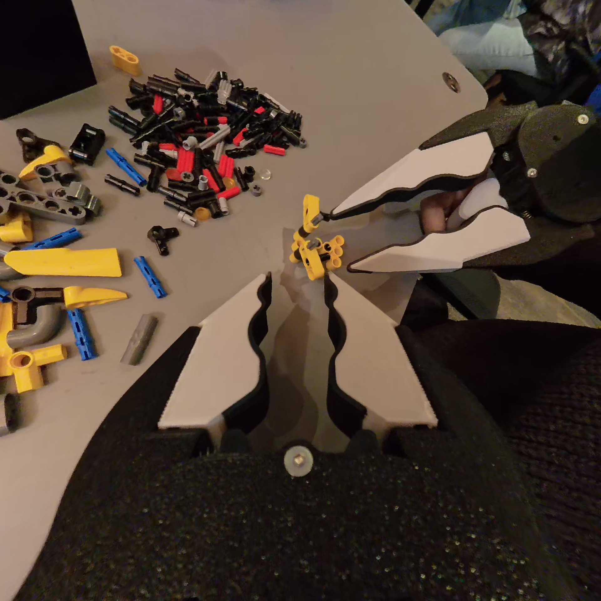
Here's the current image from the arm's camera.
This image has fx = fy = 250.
**depth of the spot at pixel x=305, y=308 relative to the spot at pixel x=37, y=442, how much more
Answer in inches. Tell me briefly.**
The spot at pixel x=305, y=308 is farther by 2.5 inches.

**Looking at this photo, is the spot at pixel x=38, y=251 or the spot at pixel x=231, y=389 farther from where the picture was taken? Tell me briefly.**
The spot at pixel x=38, y=251, by depth.

**How much extra depth does the spot at pixel x=498, y=28 have over the spot at pixel x=422, y=95 in inches? Tell me briefly.**
by 33.3 inches

**Now find how far the spot at pixel x=37, y=442 is from the spot at pixel x=35, y=216. Answer in inches. Tell me briefly.**
4.0 inches

**Please determine how far apart the spot at pixel x=498, y=28 and the spot at pixel x=305, y=308 are. Answer in inches. Tell me briefly.**
~72.0 inches

**Depth reading at the spot at pixel x=35, y=216 in inches? Tell me briefly.**
I'd estimate 4.8 inches.

